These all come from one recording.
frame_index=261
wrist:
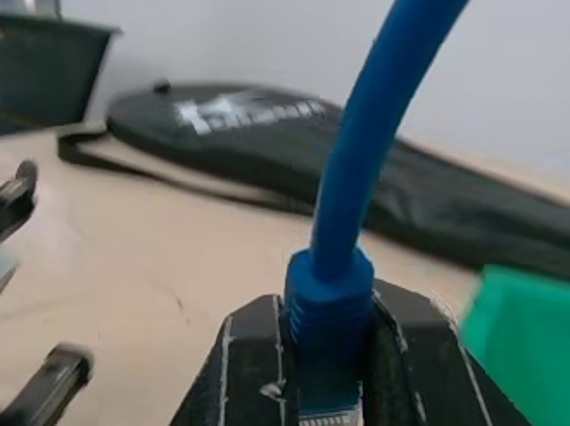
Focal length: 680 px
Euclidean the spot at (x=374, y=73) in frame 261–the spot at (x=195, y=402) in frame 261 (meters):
0.038
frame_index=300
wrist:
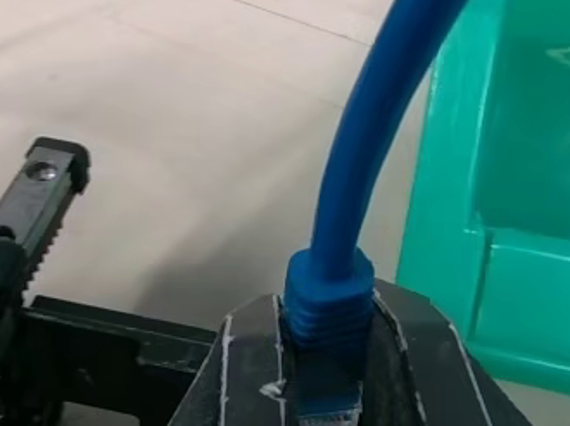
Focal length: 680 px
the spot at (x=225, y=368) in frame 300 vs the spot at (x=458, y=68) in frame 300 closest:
spot at (x=225, y=368) in frame 300
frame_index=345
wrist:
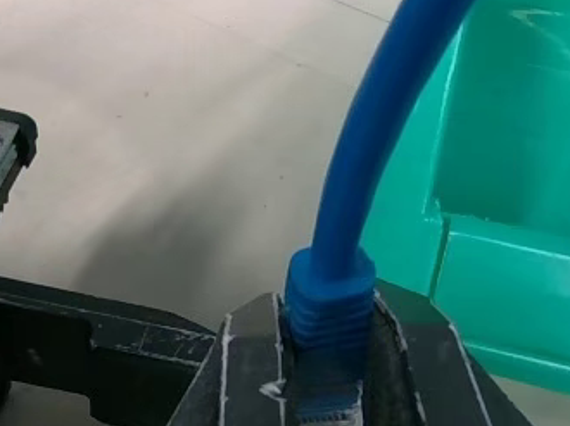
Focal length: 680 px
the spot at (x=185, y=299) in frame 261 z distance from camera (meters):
0.366
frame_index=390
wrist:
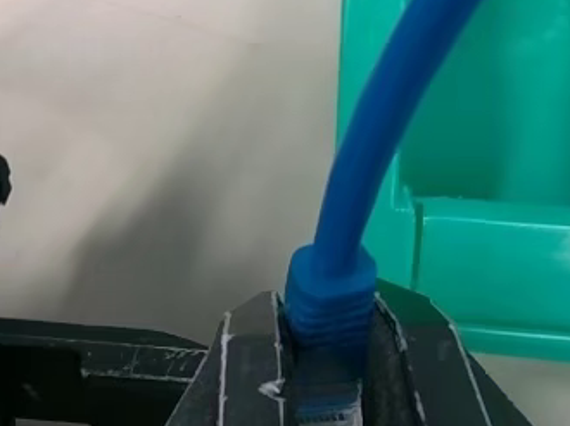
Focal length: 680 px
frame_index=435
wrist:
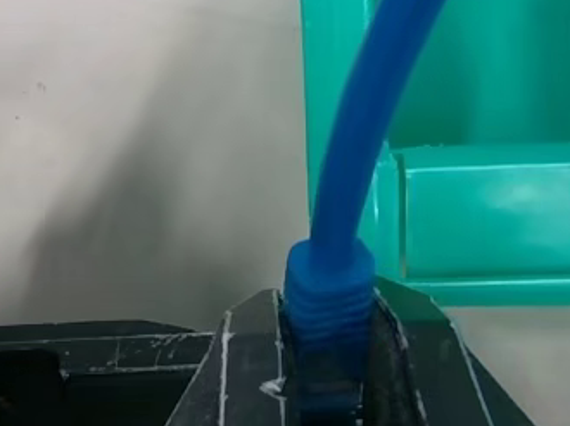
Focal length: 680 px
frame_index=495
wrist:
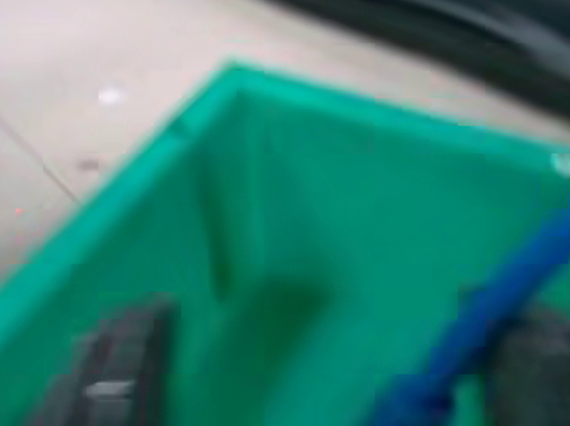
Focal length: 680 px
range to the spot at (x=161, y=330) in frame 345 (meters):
0.121
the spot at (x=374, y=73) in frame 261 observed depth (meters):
0.069
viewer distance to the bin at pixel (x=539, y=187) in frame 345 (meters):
0.183
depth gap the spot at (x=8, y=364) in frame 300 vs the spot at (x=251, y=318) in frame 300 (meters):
0.034
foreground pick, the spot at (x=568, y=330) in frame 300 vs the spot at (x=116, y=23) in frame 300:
spot at (x=568, y=330) in frame 300
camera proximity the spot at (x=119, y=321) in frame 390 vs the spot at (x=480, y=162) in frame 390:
spot at (x=119, y=321) in frame 390
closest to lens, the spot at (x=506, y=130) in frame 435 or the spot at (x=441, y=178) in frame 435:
spot at (x=441, y=178) in frame 435
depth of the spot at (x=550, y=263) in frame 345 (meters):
0.104
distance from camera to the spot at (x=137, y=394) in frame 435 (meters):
0.111
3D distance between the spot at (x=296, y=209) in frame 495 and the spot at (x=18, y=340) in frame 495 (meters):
0.096
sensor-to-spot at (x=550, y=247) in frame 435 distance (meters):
0.111
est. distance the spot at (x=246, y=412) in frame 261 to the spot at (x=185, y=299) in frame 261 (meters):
0.305
